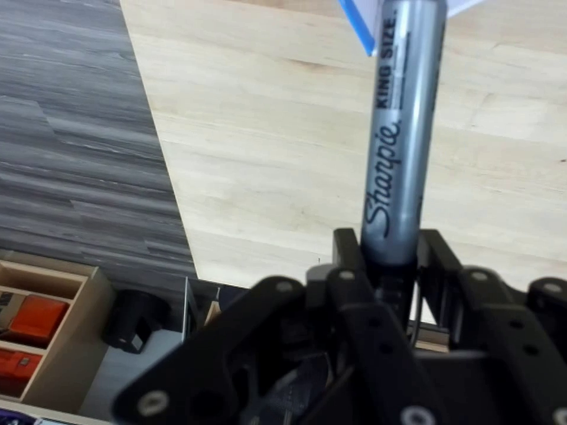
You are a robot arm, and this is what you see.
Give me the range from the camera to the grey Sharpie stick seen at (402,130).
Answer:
13.5 cm
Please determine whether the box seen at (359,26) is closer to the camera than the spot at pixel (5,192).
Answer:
yep
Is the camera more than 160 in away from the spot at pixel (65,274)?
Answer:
nope
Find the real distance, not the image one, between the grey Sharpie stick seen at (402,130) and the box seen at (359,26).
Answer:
8.6 cm
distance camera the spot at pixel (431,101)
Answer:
13.5 cm
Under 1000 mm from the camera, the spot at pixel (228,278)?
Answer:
yep
